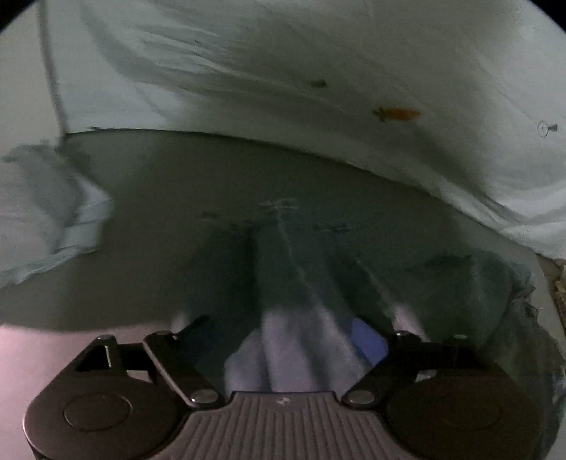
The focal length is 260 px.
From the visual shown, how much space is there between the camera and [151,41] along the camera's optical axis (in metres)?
0.297

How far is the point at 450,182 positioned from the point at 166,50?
22.32 inches

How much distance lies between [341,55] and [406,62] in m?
0.096

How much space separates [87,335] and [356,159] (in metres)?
0.466

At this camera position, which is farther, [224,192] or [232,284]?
[224,192]

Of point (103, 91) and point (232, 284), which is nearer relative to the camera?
point (232, 284)

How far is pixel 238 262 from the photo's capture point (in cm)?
27.9

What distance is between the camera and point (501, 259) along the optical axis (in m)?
0.405

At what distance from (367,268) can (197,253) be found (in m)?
0.200

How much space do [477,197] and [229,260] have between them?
50.6cm

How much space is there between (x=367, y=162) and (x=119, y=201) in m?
0.406

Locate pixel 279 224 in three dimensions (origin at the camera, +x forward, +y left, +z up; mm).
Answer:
(328, 6, 31)

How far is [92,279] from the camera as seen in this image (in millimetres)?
239

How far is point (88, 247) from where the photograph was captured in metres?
0.256

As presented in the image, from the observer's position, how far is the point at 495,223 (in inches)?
18.50

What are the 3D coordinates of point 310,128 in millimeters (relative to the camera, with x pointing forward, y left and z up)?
(398, -43, 198)

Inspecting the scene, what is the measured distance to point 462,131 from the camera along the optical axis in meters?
0.327

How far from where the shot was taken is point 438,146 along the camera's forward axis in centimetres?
36.5

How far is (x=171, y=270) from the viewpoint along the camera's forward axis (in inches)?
10.64

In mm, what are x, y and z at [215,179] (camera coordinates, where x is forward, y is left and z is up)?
(379, 104, 105)

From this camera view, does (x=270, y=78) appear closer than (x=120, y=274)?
No
